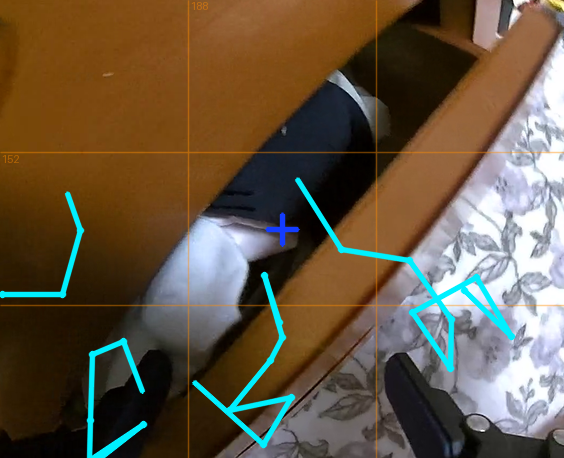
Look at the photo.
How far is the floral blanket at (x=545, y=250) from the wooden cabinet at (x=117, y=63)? Looks like 39.2 cm.
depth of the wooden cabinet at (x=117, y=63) About 5.0 cm from the camera.
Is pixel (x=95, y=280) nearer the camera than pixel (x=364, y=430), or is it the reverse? Pixel (x=95, y=280) sits closer.
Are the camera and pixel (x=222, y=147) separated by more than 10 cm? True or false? False
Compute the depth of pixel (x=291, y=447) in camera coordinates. Depth: 30.0 cm.
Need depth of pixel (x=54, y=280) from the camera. About 6.4 cm.
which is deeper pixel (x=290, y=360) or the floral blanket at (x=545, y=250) The floral blanket at (x=545, y=250) is the more distant one.
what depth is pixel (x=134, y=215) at Looks like 7.4 cm.
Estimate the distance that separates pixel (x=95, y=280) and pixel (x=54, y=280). Somewhere around 1.2 cm.
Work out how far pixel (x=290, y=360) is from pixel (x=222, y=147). Just about 5.8 cm.
